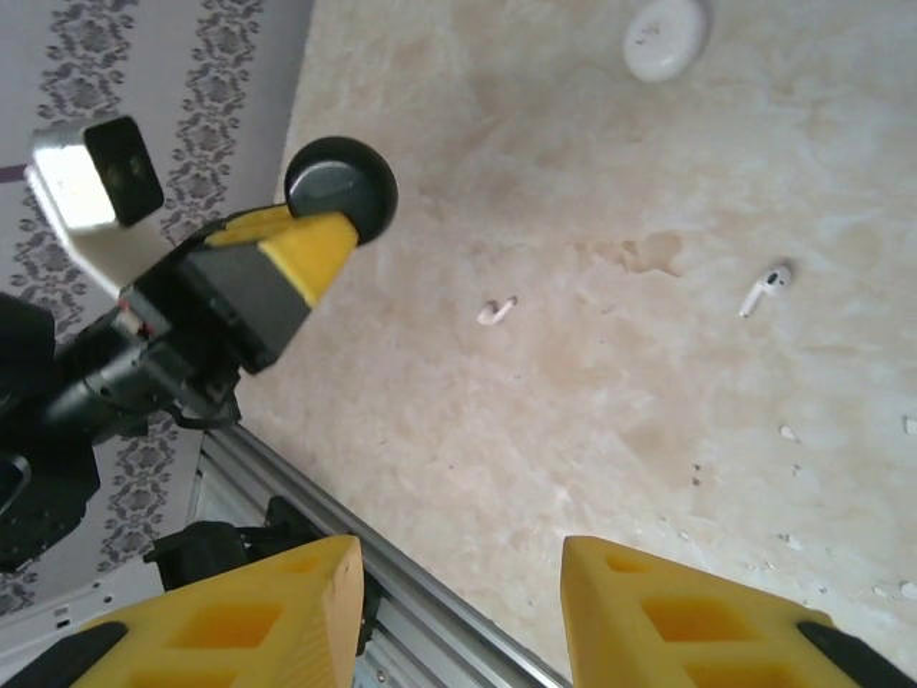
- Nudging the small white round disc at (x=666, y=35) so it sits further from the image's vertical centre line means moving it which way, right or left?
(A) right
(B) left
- (A) right
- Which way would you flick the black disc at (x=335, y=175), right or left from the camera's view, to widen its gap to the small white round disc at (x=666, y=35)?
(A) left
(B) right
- (A) left
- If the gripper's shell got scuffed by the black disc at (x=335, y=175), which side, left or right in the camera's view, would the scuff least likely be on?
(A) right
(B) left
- (A) right
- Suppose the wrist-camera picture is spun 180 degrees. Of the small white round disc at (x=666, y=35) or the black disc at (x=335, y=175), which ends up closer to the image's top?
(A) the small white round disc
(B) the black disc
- (B) the black disc
